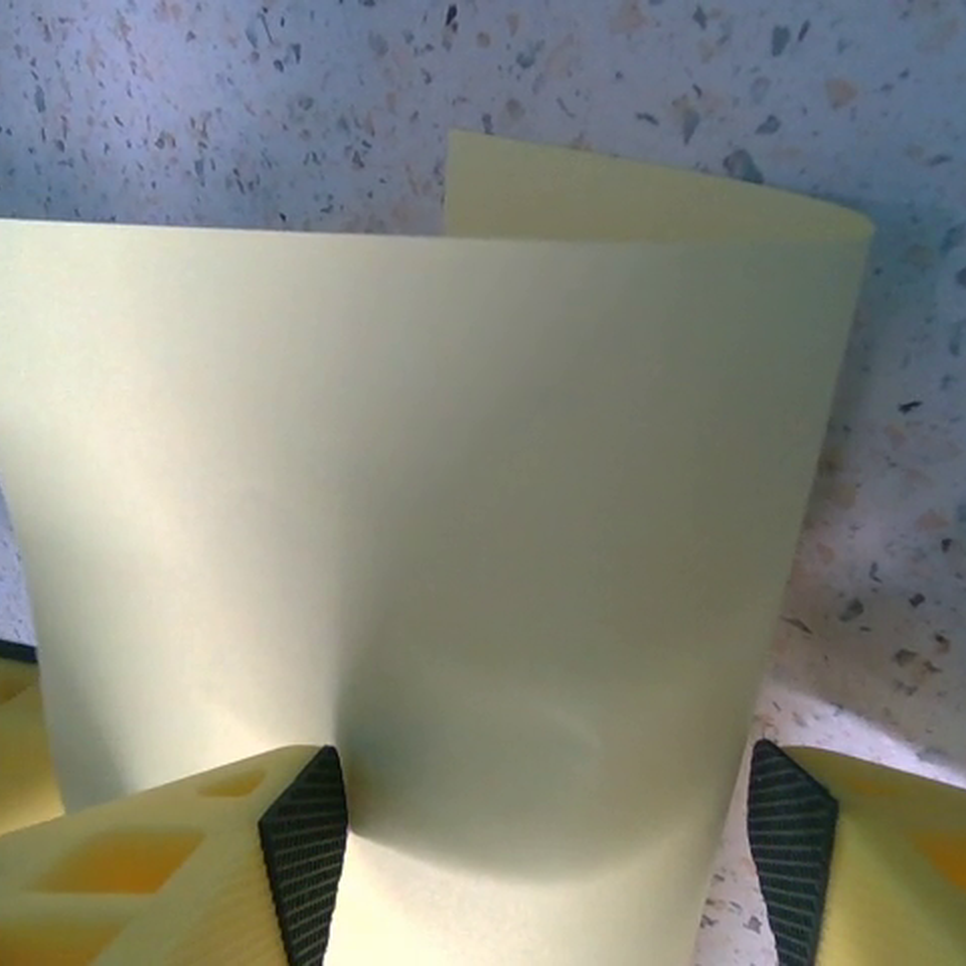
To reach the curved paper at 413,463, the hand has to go left.
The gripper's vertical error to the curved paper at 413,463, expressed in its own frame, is 0.04 m up.
